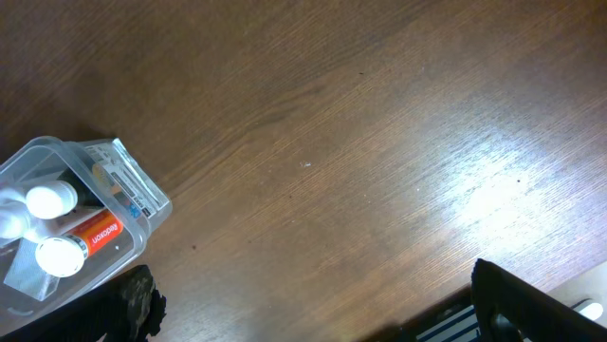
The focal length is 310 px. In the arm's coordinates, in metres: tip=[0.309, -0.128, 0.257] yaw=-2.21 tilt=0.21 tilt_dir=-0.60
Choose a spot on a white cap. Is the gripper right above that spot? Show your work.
White cap: at (51, 199)
Going straight down, the gripper lands at: (304, 150)
Gap right in the picture ≈ -0.209 m
Gap up in the picture ≈ -0.024 m
Picture right, in the arm's axes = (cos(yaw), sin(yaw)) = (cos(-2.21), sin(-2.21)) = (-0.597, -0.803)
Picture up, in the arm's axes = (-sin(yaw), cos(yaw)) = (0.803, -0.597)
Move = gap right × picture right + gap up × picture up = -0.209 × (-0.597, -0.803) + (-0.024) × (0.803, -0.597) = (0.106, 0.182) m
Goal = tip + move = (0.309, -0.128) + (0.106, 0.182) = (0.415, 0.054) m
Distance to move = √(0.106² + 0.182²) = 0.211 m
Lined up (within 0.02 m)? 0.211 ≥ 0.02, so no
